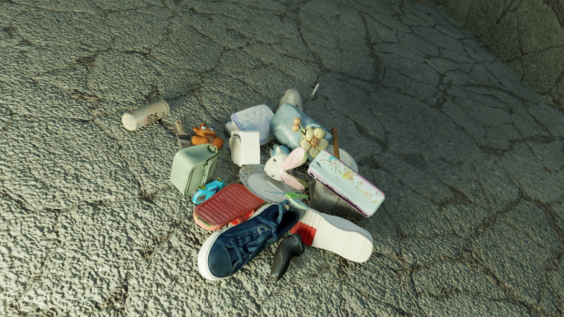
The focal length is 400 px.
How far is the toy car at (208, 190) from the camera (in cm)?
103.8
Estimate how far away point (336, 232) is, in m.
1.017
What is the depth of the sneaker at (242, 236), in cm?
90.9
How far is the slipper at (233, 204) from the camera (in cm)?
100.4
